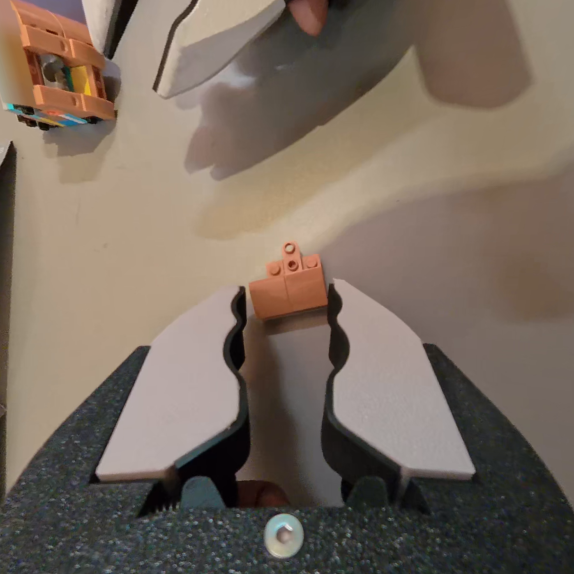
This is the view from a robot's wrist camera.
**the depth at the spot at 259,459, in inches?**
About 5.5 in

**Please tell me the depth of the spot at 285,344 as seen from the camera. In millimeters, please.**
About 149 mm

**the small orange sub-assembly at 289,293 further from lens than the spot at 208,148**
No

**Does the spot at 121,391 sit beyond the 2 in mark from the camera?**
Yes

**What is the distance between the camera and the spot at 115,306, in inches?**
About 6.7 in

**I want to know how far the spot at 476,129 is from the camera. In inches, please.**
About 6.0 in

